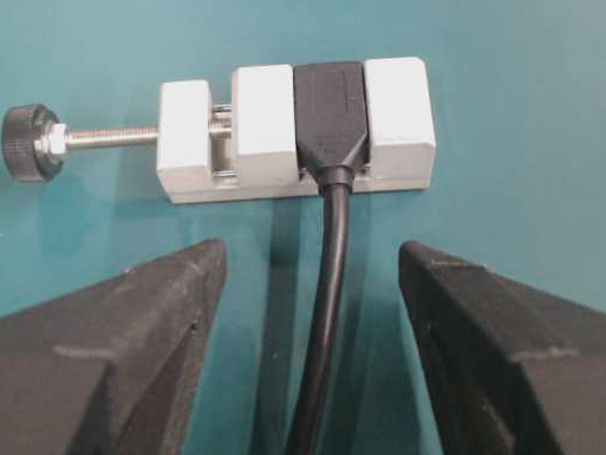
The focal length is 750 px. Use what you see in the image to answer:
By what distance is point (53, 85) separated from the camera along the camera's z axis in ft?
0.670

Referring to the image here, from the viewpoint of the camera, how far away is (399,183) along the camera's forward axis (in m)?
0.181

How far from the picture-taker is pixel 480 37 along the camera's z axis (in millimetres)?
206

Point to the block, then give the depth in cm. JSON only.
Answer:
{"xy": [398, 127], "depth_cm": 16.8}

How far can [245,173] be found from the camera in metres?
0.172

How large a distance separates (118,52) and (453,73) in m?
0.092

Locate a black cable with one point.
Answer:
(321,335)

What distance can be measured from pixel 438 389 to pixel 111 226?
91mm

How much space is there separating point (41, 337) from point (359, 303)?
0.321 ft

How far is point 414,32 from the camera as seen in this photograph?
0.208m

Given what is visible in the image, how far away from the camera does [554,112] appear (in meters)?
0.194

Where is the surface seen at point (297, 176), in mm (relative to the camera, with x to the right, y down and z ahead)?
(-1, -12, 175)

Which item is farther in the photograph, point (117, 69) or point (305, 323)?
point (117, 69)

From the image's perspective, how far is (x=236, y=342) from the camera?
0.170 meters

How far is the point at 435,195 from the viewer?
0.607 feet

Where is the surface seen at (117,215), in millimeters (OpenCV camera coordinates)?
(-46, -3, 185)

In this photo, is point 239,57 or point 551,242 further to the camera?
point 239,57

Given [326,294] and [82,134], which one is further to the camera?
[82,134]
